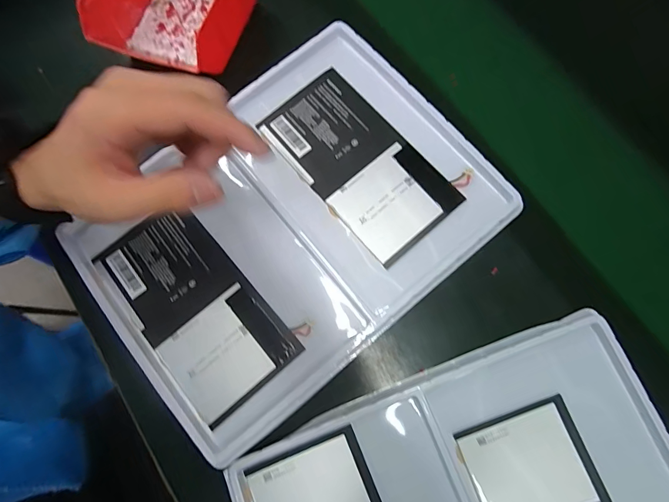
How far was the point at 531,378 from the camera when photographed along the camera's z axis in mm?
312

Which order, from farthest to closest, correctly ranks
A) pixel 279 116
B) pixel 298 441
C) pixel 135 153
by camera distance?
pixel 279 116 > pixel 298 441 > pixel 135 153

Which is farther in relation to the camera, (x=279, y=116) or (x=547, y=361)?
(x=279, y=116)

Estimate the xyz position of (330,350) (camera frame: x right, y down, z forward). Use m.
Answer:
(-0.003, 0.078, 0.305)

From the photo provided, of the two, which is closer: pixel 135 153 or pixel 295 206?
pixel 135 153

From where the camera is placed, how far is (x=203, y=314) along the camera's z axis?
31.3cm

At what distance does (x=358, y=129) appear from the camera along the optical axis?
0.34 m

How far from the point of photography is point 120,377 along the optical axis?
339 millimetres

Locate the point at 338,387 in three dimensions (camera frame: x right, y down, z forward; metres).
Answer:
(0.003, 0.113, 0.323)

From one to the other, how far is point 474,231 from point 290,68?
22.2 cm

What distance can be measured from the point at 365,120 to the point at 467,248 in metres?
0.14

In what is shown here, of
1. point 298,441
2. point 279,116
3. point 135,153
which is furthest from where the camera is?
point 279,116

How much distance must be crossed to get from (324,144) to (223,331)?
0.18m

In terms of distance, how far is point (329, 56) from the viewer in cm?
36.1

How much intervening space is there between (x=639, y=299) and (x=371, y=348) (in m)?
0.23

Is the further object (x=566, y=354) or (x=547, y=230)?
(x=547, y=230)

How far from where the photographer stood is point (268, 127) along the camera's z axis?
35.1cm

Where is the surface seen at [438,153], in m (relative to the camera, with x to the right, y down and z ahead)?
(0.090, -0.084, 0.337)

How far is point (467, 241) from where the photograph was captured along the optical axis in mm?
317

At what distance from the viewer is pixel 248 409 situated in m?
0.30

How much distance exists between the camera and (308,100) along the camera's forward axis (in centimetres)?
35.4

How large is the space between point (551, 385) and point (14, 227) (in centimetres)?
43.5

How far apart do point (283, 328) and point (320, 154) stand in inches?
6.02
